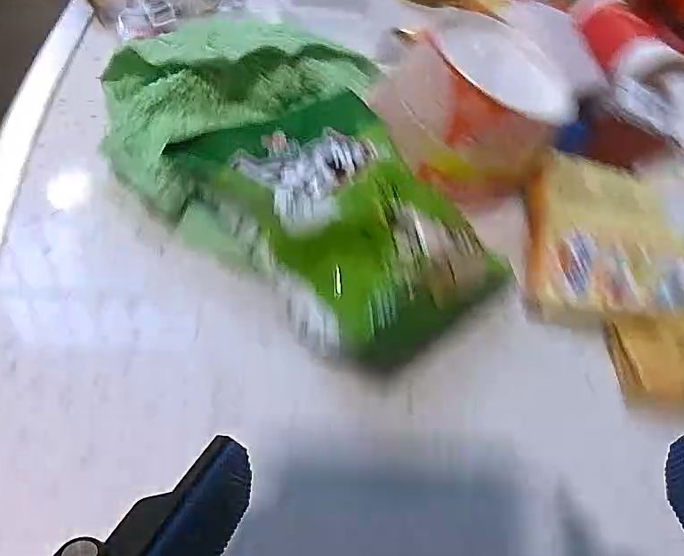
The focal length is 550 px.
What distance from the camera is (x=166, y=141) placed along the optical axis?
0.214 meters

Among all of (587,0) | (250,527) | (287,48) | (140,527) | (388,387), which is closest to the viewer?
(140,527)

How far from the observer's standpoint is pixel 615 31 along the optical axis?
0.317 m

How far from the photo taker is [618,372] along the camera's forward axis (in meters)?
0.240

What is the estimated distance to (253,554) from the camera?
16.0 cm

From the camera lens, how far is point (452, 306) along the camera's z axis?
212 millimetres

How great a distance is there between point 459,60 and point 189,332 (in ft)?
0.540

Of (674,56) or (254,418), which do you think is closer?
(254,418)

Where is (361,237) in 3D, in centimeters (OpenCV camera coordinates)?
(0.7, -1.4, 19.4)

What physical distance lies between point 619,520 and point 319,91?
0.246 metres

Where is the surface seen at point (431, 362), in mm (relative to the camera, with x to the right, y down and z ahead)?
(36, 34, 219)

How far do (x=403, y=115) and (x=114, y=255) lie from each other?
143 millimetres

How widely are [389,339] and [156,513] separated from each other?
0.127 m

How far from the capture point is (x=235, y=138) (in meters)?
0.224

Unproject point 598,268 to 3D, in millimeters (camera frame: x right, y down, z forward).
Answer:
(124, -5, 246)

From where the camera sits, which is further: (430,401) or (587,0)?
(587,0)

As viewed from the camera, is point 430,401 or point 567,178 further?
point 567,178

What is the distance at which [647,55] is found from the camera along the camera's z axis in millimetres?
298

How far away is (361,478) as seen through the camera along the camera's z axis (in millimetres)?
185

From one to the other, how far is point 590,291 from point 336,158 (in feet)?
0.440

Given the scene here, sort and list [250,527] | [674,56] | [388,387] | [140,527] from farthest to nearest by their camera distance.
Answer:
[674,56]
[388,387]
[250,527]
[140,527]

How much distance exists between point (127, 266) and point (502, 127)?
6.62 inches

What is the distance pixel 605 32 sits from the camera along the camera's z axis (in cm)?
32.2
